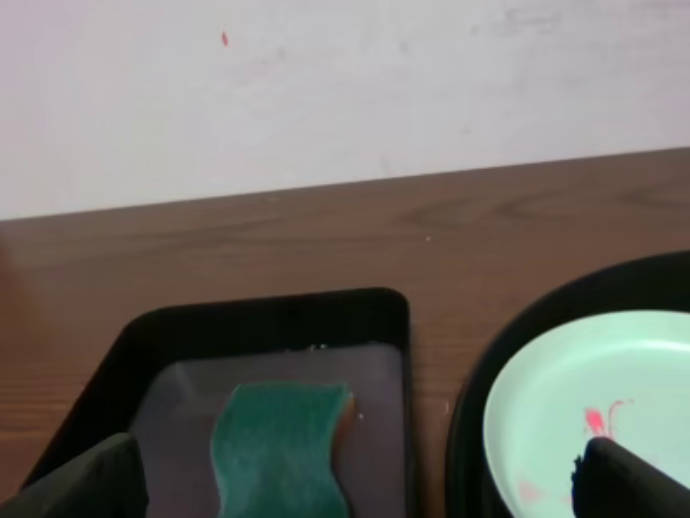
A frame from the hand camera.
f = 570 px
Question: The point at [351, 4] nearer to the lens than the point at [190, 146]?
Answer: yep

